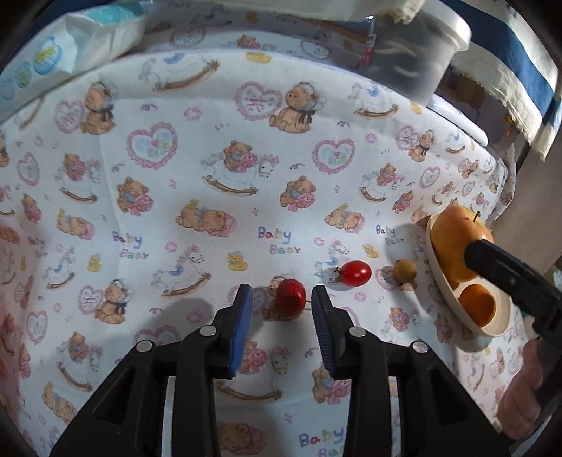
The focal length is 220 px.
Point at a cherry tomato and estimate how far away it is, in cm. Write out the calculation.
Position in the image: (355, 273)
Edge pixels: (355, 260), (355, 286)
Size in pixels = 286 − 260 = 26 px
Real size ≈ 2.1 cm
Depth = focal length × real size ÷ size in pixels = 220 × 2.1 ÷ 26 = 17.8 cm
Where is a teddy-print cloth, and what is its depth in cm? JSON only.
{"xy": [194, 180], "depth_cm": 14.1}
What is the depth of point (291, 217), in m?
0.190
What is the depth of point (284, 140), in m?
0.136
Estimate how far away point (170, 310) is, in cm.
13.1
